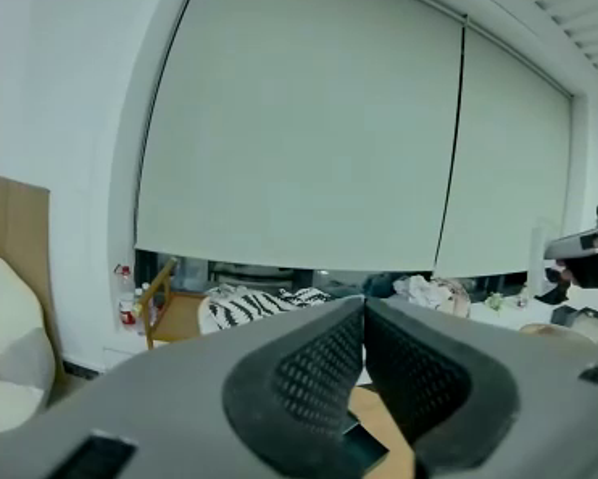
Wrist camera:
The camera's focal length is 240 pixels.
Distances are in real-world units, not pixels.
Work out how far point (502, 107) is from point (523, 218). Tell me briefly.
It comes to 100 centimetres.
Give me the direct distance from point (286, 212) to point (444, 49). Tell me briefly.
Roughly 149 centimetres.
Based on this photo, what's the distance between point (216, 218) and point (558, 104)? Tell me briefly.
I'd say 320 centimetres.
